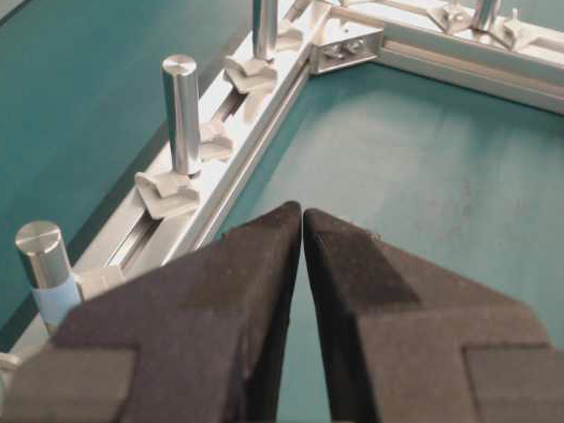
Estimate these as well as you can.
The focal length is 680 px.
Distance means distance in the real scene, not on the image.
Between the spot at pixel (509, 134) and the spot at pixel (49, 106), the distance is 23 cm.
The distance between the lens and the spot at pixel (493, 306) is 8 cm.
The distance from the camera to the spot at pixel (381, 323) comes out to 8 cm.
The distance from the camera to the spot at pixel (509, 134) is 35 cm.
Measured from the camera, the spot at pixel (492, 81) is 36 cm away.
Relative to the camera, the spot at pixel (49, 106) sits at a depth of 34 cm.
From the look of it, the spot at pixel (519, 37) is 35 cm from the camera.
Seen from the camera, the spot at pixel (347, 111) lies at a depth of 35 cm.
